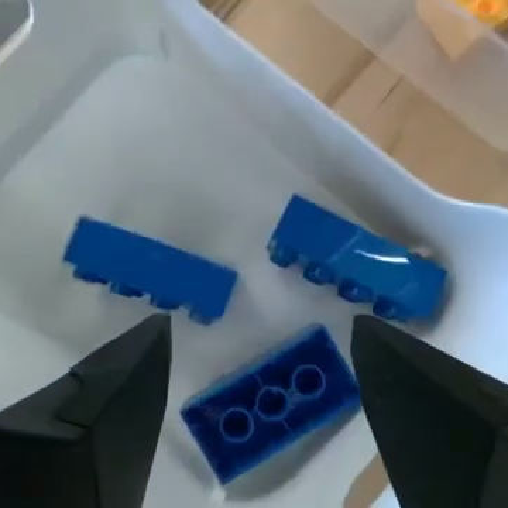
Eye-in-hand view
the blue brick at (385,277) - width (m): 0.027
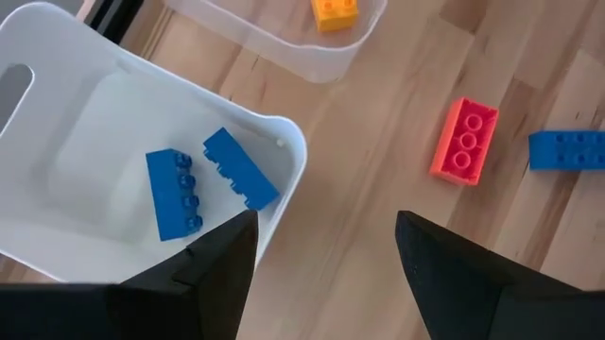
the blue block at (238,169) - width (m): 0.019
